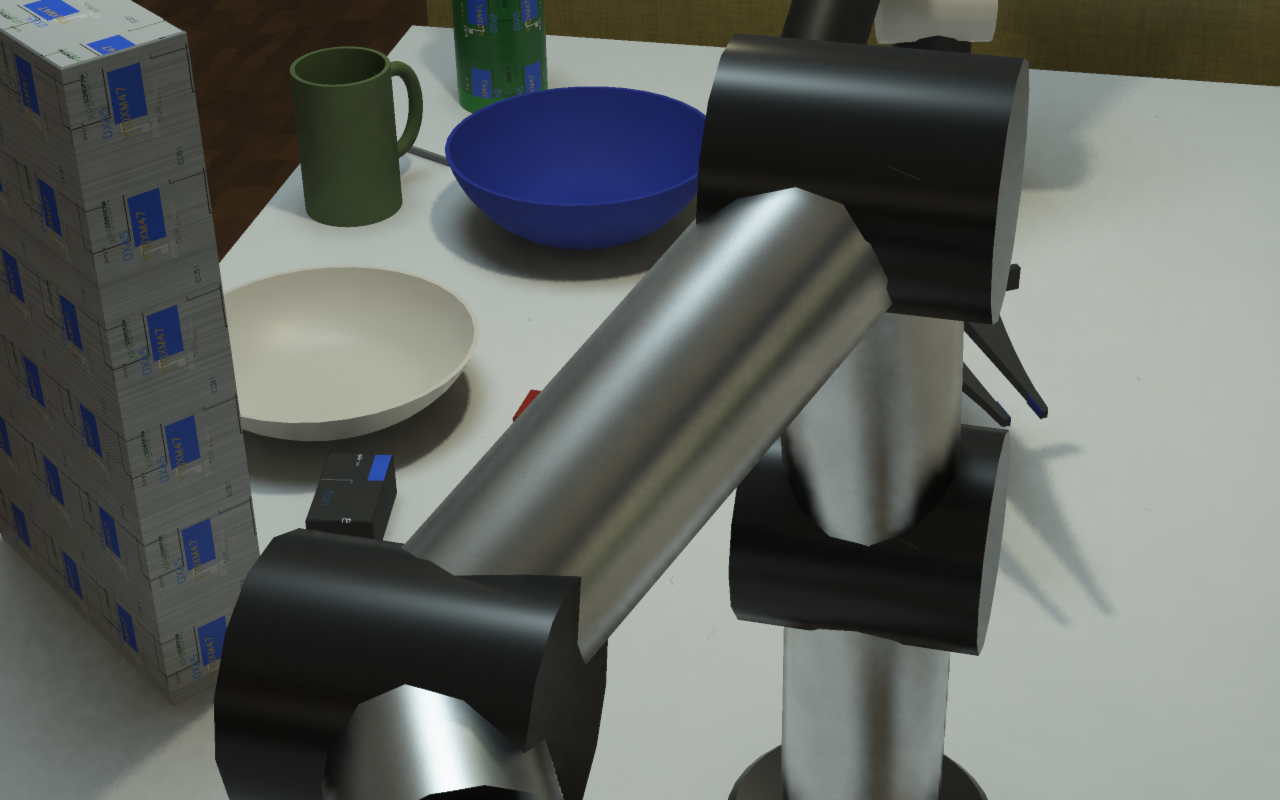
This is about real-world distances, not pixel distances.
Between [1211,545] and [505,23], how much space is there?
2.230 feet

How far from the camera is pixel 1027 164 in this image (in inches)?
59.94

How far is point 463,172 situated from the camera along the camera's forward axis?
1443 mm

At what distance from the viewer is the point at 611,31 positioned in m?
1.804

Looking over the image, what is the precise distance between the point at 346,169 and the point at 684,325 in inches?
32.06

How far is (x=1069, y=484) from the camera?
118.8 cm

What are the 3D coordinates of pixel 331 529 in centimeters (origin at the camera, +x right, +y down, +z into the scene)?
(-16.0, 6.7, 113.2)

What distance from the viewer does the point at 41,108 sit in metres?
0.901

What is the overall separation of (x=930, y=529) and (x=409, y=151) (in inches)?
32.94

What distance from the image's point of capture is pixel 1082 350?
4.291ft

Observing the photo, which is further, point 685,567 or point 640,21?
point 640,21

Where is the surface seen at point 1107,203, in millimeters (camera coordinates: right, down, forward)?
(316, -133, 1470)

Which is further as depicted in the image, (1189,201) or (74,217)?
(1189,201)

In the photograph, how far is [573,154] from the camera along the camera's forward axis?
1.508 metres

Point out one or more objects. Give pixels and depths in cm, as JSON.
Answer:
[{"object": "mug", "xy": [351, 133], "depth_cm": 142.8}, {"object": "box", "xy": [354, 496], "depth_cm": 114.7}]

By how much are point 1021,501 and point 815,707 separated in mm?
350

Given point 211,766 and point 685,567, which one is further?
point 685,567

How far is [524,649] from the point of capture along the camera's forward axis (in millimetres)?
614
